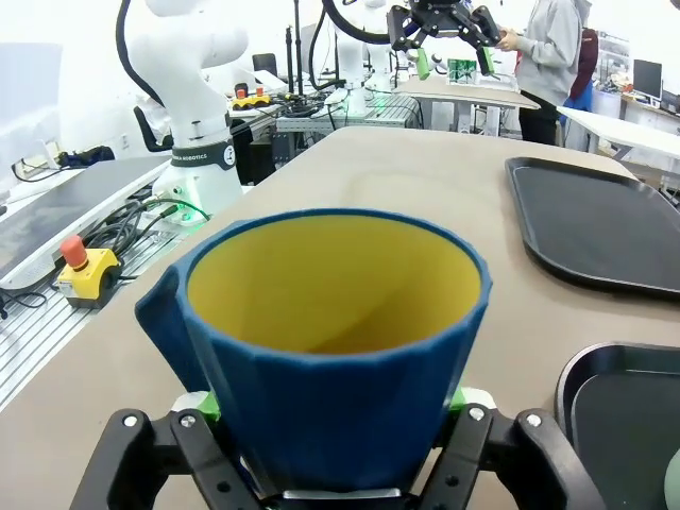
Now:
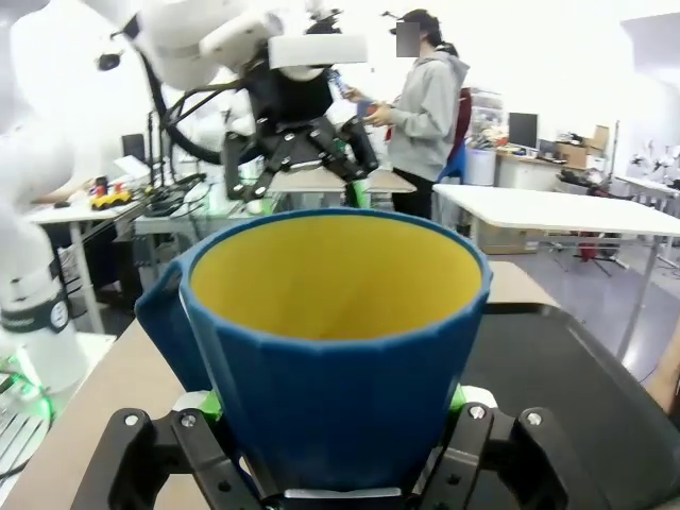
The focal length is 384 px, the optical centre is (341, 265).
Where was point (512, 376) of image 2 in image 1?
[598, 207]
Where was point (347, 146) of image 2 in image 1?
[478, 25]
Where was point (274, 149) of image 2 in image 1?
[426, 19]
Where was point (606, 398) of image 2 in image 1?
[671, 239]
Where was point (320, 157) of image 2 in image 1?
[458, 28]
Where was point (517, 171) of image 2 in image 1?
[641, 118]
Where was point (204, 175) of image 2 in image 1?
[344, 81]
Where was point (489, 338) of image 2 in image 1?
[583, 187]
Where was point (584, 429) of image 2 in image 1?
[650, 247]
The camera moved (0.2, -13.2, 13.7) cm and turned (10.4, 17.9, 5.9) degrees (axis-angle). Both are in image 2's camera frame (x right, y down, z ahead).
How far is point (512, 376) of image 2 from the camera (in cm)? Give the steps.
Match in image 1: (598, 207)
Lens distortion: too large to triangulate
Depth ≈ 35.9 cm
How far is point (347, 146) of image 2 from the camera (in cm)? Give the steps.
Match in image 1: (478, 25)
Lens distortion: too large to triangulate
Depth ≈ 37.1 cm
